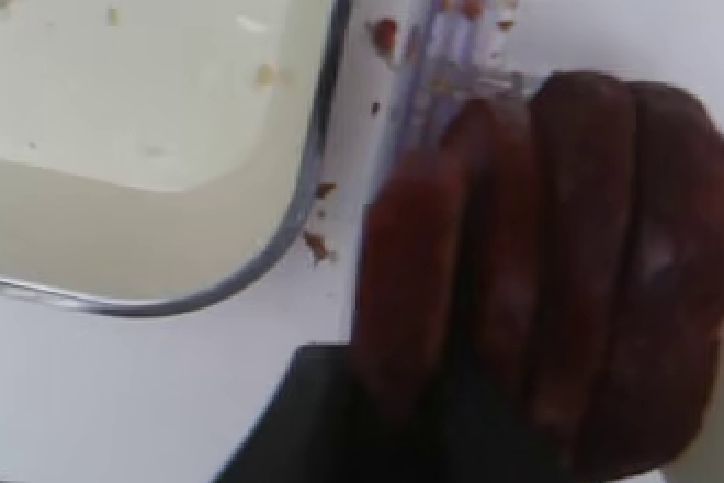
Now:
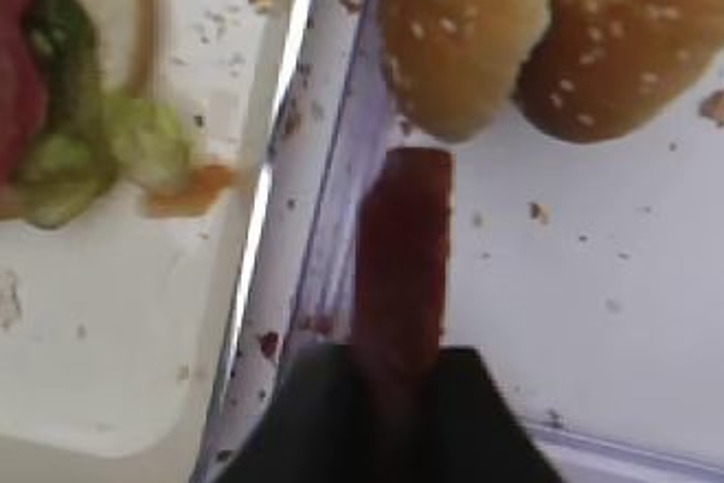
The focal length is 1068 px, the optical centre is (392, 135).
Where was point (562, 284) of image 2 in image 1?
out of view
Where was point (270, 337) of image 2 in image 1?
[387, 26]
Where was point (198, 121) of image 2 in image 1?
out of view
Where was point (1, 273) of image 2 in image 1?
out of view
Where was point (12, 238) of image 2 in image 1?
out of view
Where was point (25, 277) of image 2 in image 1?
out of view
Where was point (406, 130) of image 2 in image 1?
out of view
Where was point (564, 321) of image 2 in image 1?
out of view
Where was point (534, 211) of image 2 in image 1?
out of view
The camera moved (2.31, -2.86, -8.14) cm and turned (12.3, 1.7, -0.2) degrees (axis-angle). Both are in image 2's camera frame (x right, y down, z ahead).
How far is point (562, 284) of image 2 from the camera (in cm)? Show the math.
Match in image 1: out of view, so can't triangulate
Estimated depth ≈ 25.0 cm
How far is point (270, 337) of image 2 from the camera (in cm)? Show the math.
Match in image 1: (387, 26)
Lens distortion: small
With the camera's turn undone = (387, 26) rotated by (-12.3, -1.7, 0.2) degrees = (355, 256)
Shift in x = 355 - 270 = 85 px
Pixels from centre = 355 - 392 = -37 px
Depth = (focal length · move right - pixels from centre · move ahead) / shift = (1068 · 2.31 - (-37) · (-8.14)) / 85 = (2467.08 - 301.18) / 85 = 2165.9 / 85 = 25.5 cm
